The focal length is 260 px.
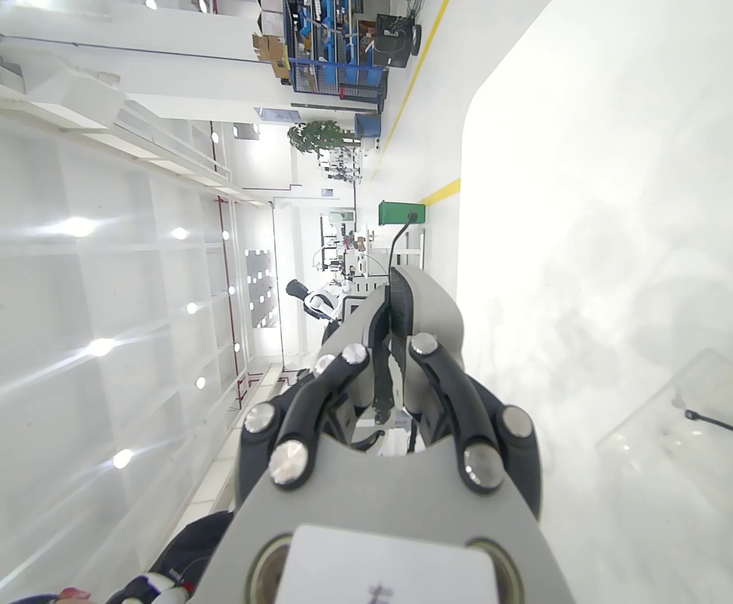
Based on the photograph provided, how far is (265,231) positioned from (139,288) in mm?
3109

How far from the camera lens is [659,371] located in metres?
0.156

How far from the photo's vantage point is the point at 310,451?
0.060 m

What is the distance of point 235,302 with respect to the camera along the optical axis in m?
6.144

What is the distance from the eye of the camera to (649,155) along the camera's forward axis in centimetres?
16.0

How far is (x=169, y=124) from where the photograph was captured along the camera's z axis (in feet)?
14.775

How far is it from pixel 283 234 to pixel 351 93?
3731 millimetres

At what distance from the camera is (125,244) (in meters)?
3.776

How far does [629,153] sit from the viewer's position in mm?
172

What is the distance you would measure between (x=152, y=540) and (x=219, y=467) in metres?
1.247

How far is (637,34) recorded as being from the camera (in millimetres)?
166

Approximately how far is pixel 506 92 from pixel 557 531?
18.14 inches

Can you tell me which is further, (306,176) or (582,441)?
(306,176)

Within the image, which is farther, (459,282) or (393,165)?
(393,165)

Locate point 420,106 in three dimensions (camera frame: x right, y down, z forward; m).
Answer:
(0.339, -1.862, 2.683)

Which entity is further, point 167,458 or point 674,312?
point 167,458

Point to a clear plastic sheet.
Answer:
[676,400]

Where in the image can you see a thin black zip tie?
(394,246)

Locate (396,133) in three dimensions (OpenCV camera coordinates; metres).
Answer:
(0.115, -2.111, 3.599)
